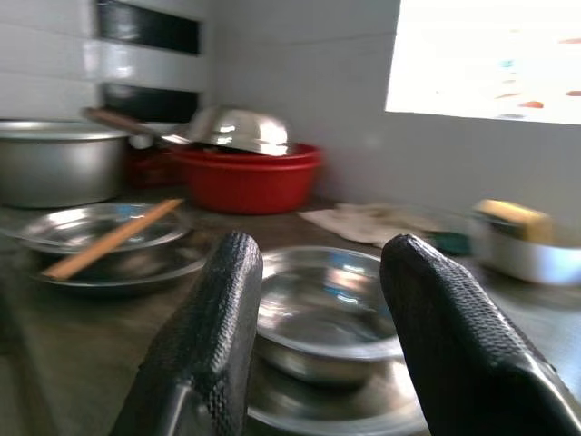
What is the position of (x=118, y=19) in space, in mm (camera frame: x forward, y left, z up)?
(852, 406, 449)

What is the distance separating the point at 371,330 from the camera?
29.2cm

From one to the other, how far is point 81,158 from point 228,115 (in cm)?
24.3

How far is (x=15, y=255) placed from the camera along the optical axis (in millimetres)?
401

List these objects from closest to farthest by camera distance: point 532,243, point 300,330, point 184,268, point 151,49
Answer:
point 300,330 < point 184,268 < point 532,243 < point 151,49

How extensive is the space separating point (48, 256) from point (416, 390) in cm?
35.0

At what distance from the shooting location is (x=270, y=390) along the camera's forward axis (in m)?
0.231

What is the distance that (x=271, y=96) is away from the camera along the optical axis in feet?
2.822

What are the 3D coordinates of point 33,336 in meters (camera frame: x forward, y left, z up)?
(0.275, 0.196, -0.094)

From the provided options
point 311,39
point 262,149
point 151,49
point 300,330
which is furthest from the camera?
point 151,49

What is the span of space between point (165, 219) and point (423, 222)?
41.1 centimetres

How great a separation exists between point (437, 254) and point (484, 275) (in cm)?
42.8

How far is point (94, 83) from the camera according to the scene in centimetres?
85.3

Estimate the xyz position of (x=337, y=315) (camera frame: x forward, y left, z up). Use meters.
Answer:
(0.319, -0.039, -0.090)

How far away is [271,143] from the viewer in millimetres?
630

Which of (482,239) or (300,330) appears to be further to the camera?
(482,239)

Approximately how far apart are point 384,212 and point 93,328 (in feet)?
1.644

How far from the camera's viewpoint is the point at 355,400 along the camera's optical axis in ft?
0.747

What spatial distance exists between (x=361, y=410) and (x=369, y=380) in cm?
1.9

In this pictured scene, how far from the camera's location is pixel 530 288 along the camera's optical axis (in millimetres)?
425

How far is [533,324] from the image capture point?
34.8 cm

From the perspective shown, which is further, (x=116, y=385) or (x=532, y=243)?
(x=532, y=243)
